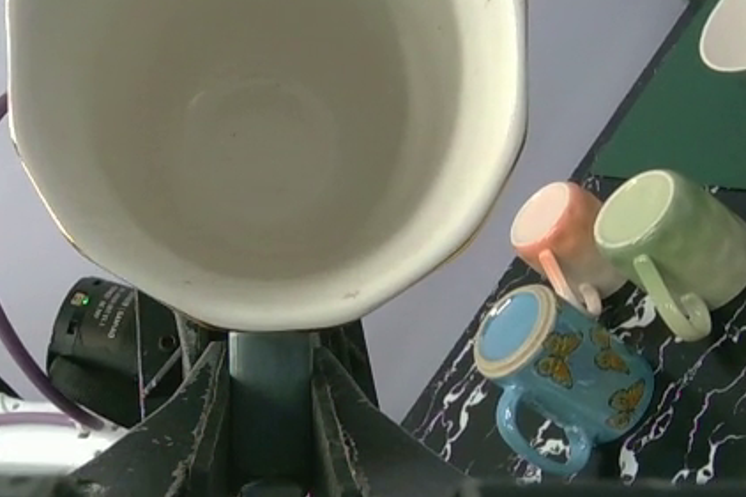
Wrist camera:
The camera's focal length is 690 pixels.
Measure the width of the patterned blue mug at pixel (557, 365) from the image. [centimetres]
Approx. 13.1 centimetres.
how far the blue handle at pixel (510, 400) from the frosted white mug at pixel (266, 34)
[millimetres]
Approx. 448 millimetres.
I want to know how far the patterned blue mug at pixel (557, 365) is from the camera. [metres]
Approx. 0.508 metres.
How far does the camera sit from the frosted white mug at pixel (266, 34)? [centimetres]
Approx. 13.4 centimetres.
